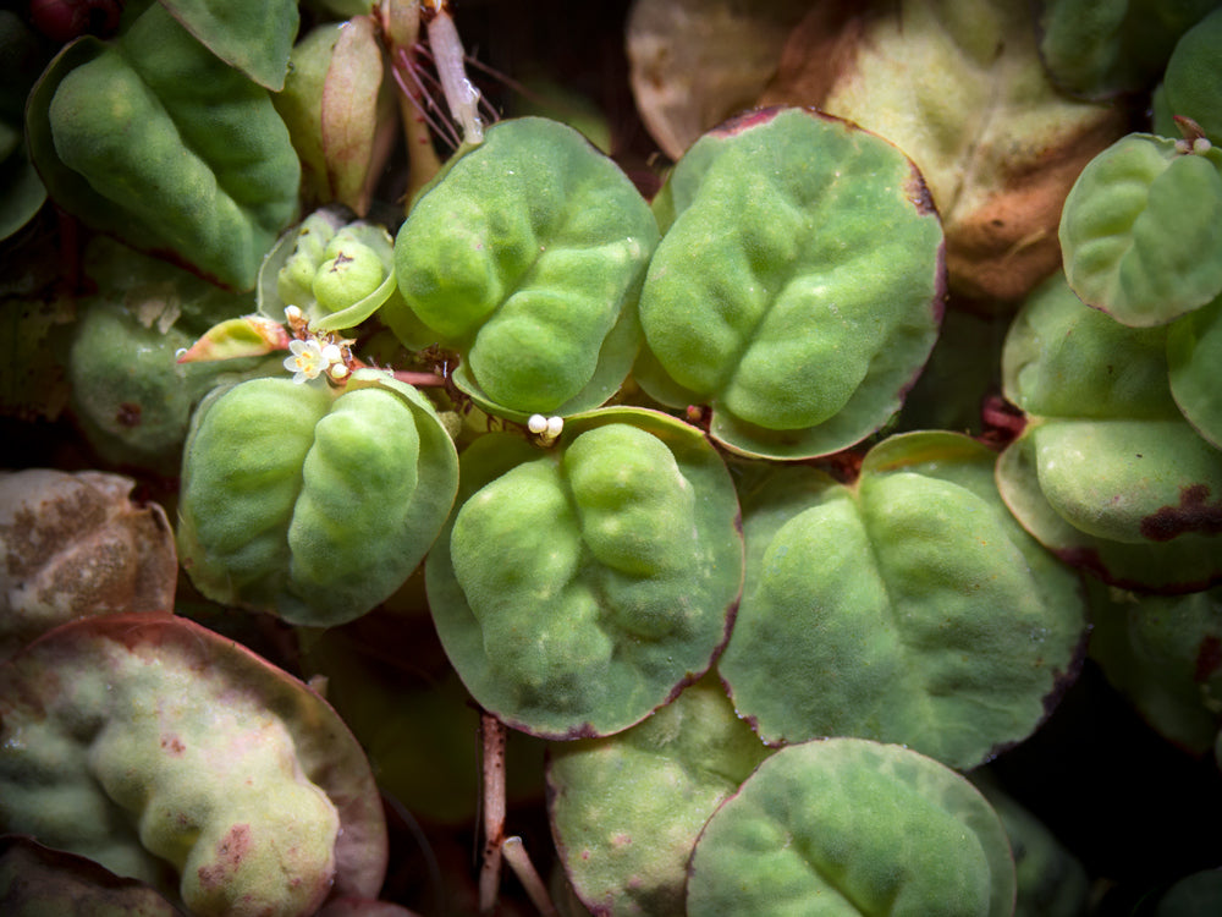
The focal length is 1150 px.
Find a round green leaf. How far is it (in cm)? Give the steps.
Location: (898, 605)
Endpoints: (748, 576), (1082, 638)
Apparent size = sqrt((1082 - 748)**2 + (638 - 576)**2) = 340 px
Physical size ~ 1.5 cm
Distance from the camera = focal length * physical size / apparent size = 1150 * 1.5 / 340 = 5.1 cm
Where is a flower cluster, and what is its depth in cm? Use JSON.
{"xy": [314, 352], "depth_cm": 4.9}
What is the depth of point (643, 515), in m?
0.048
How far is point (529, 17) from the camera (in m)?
0.063
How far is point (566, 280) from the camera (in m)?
0.050
